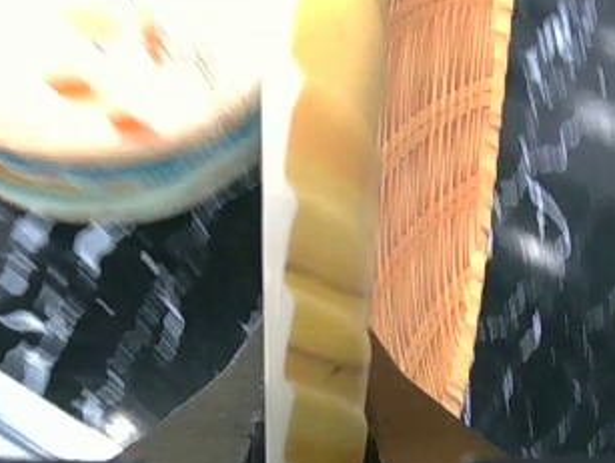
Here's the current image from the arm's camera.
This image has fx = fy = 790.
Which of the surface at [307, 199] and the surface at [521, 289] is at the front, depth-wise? the surface at [307, 199]
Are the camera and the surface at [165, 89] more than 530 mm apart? no
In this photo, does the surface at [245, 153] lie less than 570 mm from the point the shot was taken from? yes
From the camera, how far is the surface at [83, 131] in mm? 374 mm
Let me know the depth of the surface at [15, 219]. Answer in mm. 410 mm
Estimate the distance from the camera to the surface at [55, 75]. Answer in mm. 389 mm
